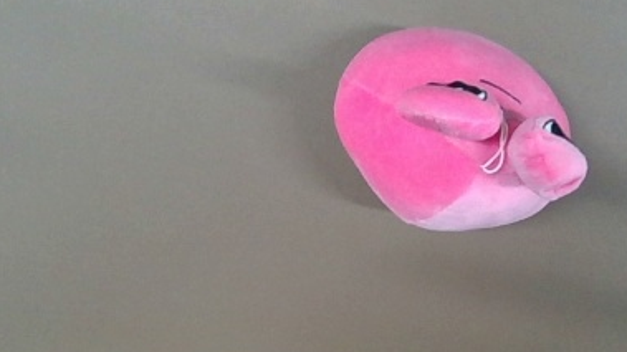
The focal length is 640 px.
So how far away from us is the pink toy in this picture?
Around 37.9 centimetres.
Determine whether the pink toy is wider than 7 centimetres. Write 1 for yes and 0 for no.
1
